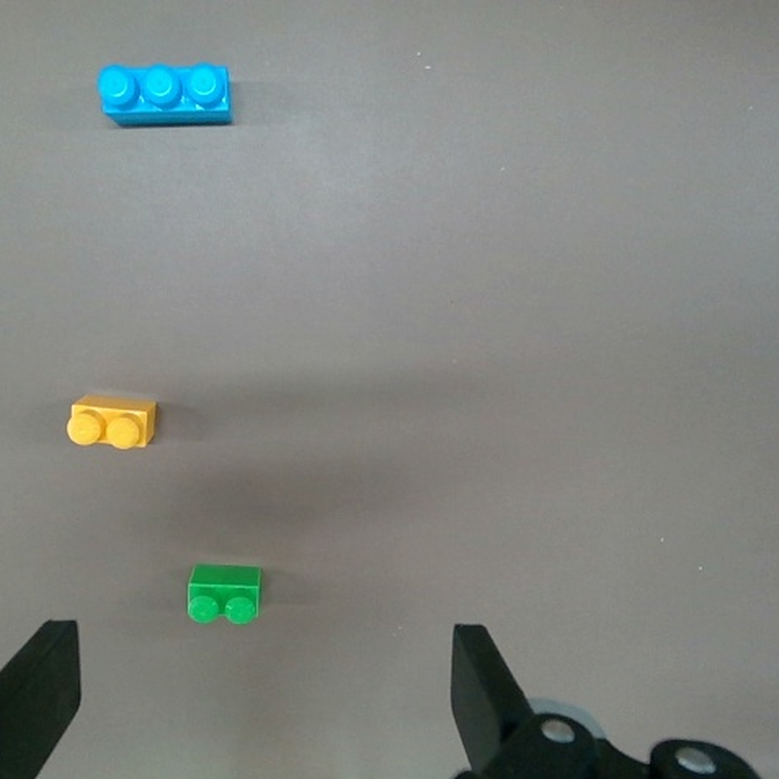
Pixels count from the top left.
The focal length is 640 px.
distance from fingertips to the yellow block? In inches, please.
15.1 inches
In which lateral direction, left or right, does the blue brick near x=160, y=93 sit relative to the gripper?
left
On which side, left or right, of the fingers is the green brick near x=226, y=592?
left
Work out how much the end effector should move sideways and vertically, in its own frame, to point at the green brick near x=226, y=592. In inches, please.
2.5 inches to the left, 5.6 inches down
